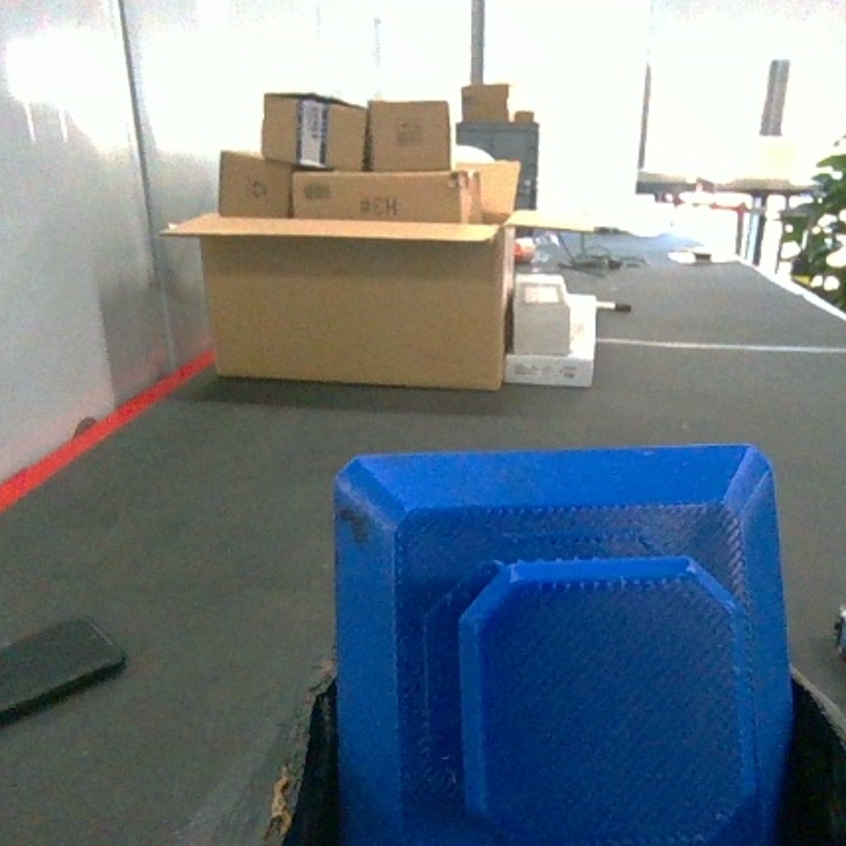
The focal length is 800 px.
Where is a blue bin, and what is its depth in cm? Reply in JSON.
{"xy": [564, 665], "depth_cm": 7.0}
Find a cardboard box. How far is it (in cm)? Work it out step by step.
Position in the image: (310, 129)
Endpoints: (262, 126), (366, 136)
Size in pixels = √((366 - 262)² + (136 - 126)²) = 104 px
True size ≈ 15.6 cm
Distance from the camera = focal length × true size / size in pixels = 800 × 15.6 / 104 = 120.0 cm
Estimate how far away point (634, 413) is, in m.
1.163
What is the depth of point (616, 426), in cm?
111.3
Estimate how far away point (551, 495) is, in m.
0.077
